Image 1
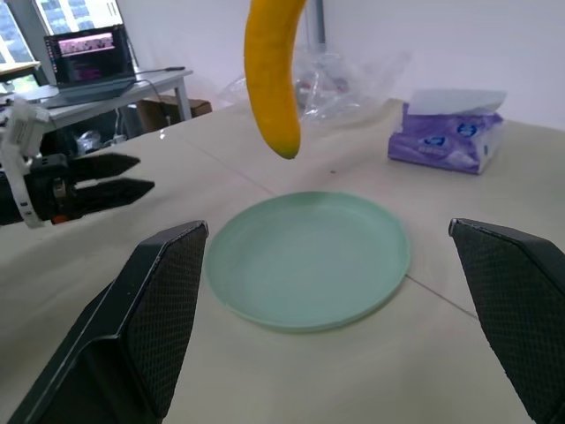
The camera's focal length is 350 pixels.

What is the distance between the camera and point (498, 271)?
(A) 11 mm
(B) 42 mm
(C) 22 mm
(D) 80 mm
(D) 80 mm

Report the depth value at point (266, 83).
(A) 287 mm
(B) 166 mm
(A) 287 mm

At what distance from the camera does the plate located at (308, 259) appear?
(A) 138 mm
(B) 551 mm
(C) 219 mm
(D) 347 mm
(D) 347 mm

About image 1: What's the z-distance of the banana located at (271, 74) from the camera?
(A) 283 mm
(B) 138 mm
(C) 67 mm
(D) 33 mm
(A) 283 mm

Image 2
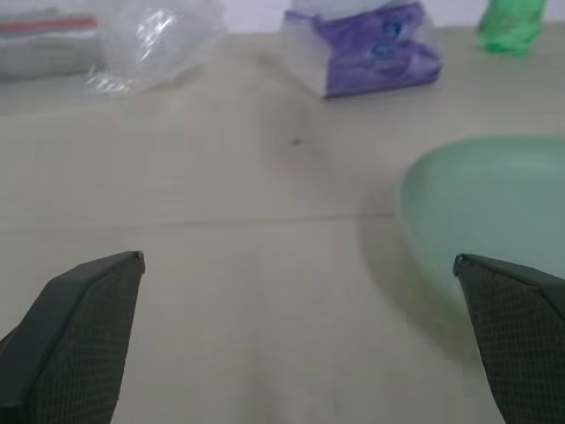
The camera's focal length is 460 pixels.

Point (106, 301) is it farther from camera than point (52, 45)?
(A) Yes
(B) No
(B) No

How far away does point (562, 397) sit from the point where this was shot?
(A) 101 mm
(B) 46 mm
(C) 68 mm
(C) 68 mm

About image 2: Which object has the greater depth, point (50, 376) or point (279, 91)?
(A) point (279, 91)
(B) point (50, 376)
(A) point (279, 91)

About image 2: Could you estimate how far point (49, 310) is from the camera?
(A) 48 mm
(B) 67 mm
(B) 67 mm

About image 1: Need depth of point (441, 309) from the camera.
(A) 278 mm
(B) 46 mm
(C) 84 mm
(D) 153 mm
(A) 278 mm

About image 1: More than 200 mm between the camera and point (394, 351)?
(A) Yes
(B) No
(A) Yes

